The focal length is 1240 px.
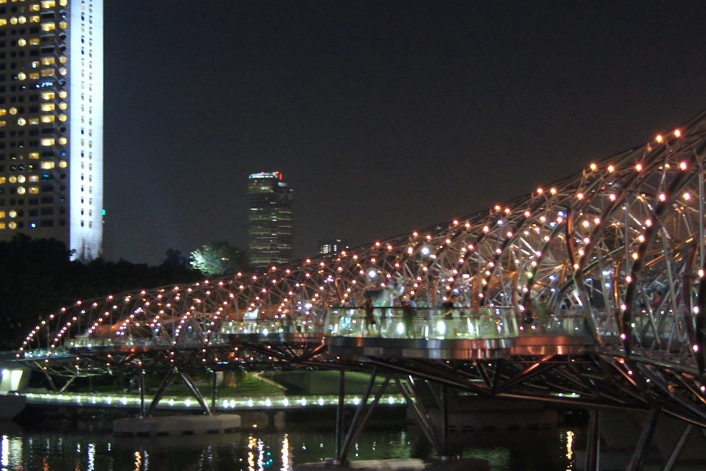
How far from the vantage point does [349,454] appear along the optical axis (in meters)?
54.9

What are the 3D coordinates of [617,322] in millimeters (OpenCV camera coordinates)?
(6740, 2224, 32267)

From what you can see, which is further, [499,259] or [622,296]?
[499,259]

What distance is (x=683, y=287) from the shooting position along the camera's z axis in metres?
24.7

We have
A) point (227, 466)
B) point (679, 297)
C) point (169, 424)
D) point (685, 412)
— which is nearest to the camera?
point (685, 412)

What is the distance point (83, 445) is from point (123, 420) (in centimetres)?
722

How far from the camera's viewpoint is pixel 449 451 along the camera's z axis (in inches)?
2190

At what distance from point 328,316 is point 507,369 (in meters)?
10.7

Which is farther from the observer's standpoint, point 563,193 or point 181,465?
point 181,465

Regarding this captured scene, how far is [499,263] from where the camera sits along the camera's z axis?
45.6 meters

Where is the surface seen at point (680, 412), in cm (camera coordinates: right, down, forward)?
(747, 405, 2895)

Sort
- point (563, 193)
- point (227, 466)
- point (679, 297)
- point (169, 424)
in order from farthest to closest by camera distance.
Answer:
point (169, 424), point (227, 466), point (563, 193), point (679, 297)

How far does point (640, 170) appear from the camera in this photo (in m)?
31.0

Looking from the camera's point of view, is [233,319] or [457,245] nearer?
[457,245]

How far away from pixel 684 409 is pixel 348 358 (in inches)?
817

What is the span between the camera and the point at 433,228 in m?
60.2

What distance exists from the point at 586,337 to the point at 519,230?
1158 cm

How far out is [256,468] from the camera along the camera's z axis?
197 ft

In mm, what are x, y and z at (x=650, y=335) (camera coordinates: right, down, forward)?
(7785, 2612, 33200)

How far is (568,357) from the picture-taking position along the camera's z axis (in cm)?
3335

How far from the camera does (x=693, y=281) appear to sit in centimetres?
2723

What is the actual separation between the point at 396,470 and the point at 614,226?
13827mm

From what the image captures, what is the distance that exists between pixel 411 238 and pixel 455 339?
2614cm
